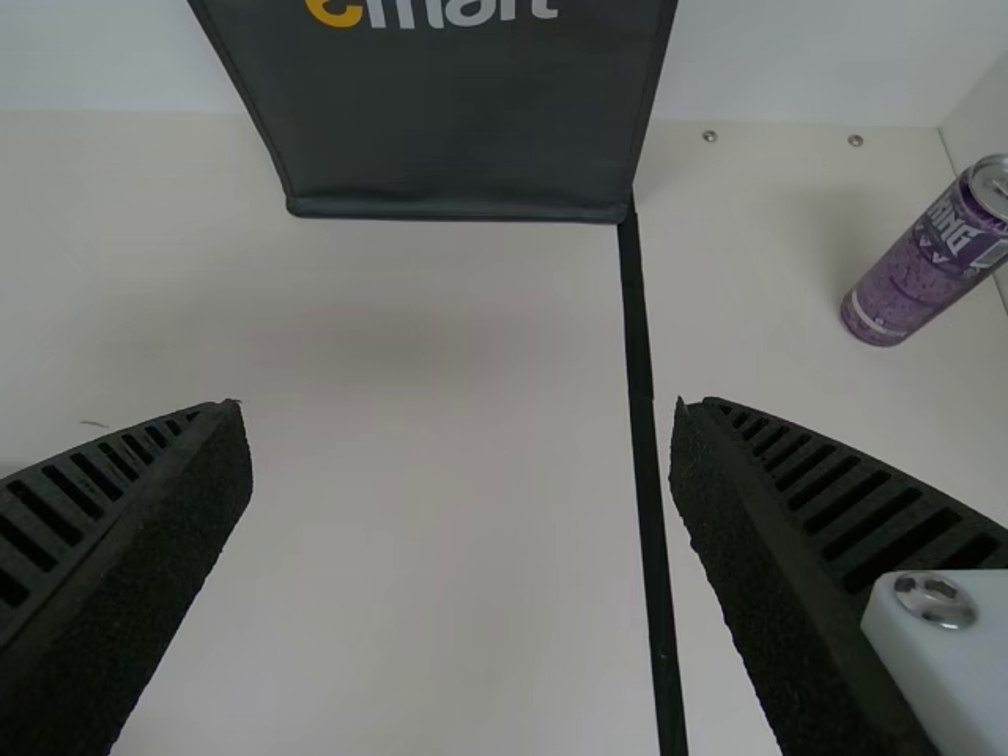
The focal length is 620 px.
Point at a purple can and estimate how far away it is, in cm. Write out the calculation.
Location: (953, 248)
Edges: (912, 226), (973, 287)
Size in pixels = sqrt((973 - 912)**2 + (287 - 226)**2) = 86 px
True size ~ 5.8 cm
Distance from the camera = focal length * true size / size in pixels = 620 * 5.8 / 86 = 41.8 cm
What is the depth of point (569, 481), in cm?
44.5
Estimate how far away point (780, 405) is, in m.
0.474
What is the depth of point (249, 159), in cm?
56.3
